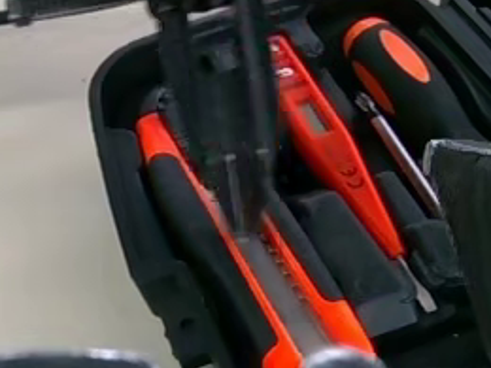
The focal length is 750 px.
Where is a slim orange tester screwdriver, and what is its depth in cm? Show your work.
Location: (318, 163)
Edges: (316, 175), (358, 147)
Apparent span = sqrt((358 - 316)**2 + (175 - 147)**2) = 50 px
True span ~ 1.8 cm
Distance from the camera = focal length * true span / apparent span = 750 * 1.8 / 50 = 27.0 cm
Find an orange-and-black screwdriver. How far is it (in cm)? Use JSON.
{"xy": [388, 55], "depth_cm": 27.7}
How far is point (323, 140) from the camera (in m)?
0.257
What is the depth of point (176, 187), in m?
0.244
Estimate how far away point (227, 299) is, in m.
0.216
